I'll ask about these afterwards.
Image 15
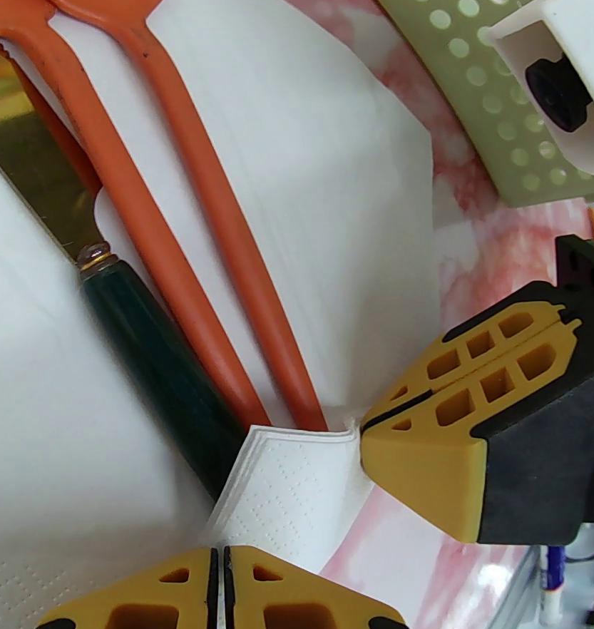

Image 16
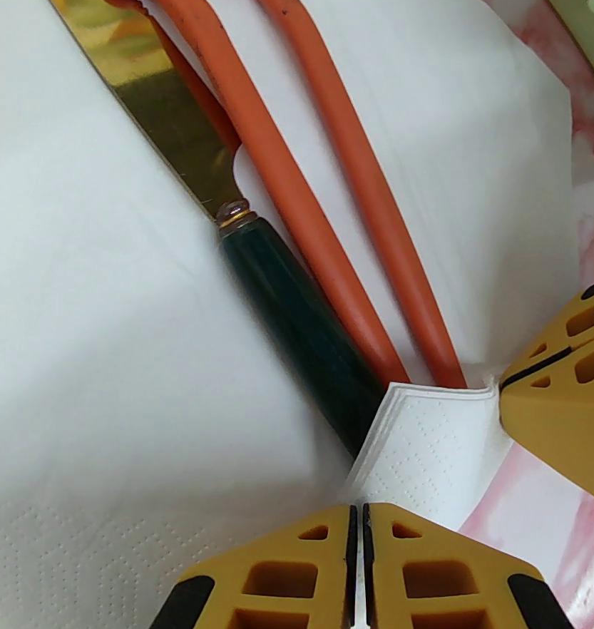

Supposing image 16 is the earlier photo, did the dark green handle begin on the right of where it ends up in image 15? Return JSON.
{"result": "yes"}

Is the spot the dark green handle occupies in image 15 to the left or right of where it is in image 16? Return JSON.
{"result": "left"}

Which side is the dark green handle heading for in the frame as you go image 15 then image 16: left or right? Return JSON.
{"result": "right"}

